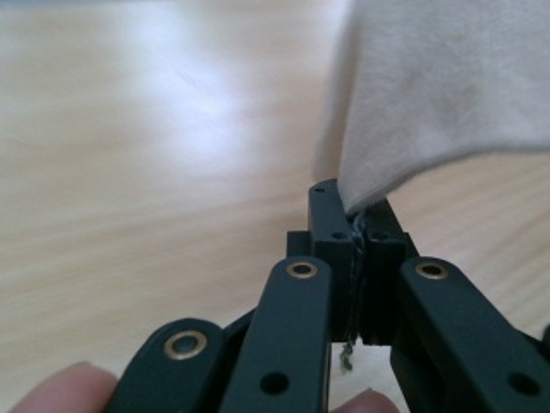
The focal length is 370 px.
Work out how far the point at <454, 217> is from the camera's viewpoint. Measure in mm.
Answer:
187 mm, roughly.
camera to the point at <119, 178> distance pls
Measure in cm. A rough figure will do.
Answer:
Roughly 19 cm from the viewpoint.
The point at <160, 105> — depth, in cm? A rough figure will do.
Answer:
Looks like 23 cm.
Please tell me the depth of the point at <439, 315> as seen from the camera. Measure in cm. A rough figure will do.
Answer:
Roughly 6 cm.
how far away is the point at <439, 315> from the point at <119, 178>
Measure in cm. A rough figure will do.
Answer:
Somewhere around 17 cm.
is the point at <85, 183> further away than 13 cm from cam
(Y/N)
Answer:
Y
